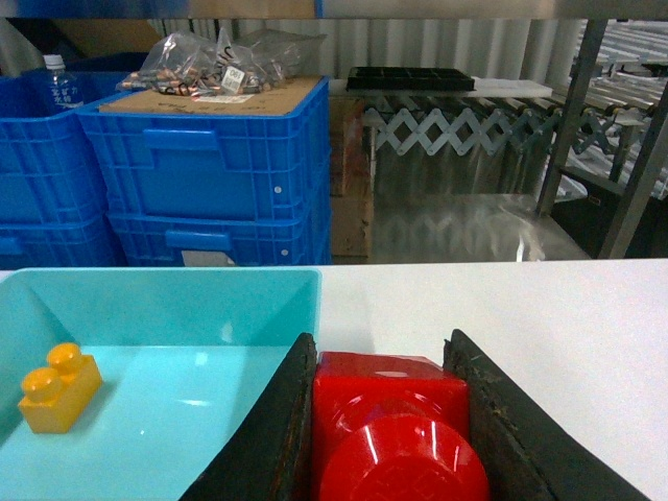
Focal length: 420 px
measured depth of the spot at pixel <590, 126> (cm)	153.3
measured depth of the spot at pixel <197, 84> (cm)	75.9
measured depth of the spot at pixel <459, 313> (cm)	53.9
measured depth of the spot at pixel <565, 126> (cm)	124.0
measured depth of the spot at pixel <424, 95> (cm)	150.3
measured depth of the spot at pixel <607, 256> (cm)	105.2
the spot at pixel <269, 165> camera distance (cm)	60.1
